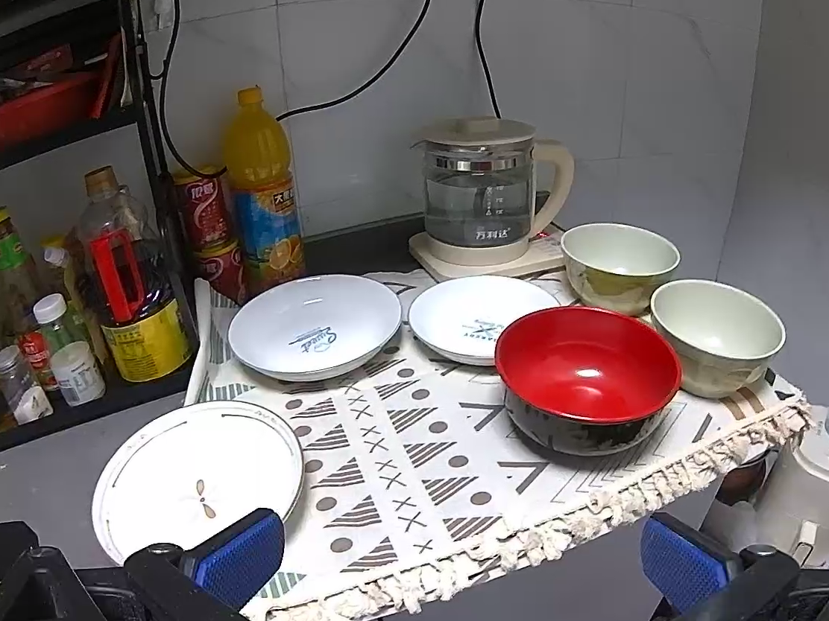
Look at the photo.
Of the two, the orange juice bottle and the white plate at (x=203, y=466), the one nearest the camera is the white plate.
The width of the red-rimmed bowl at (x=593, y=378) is 15.4cm.
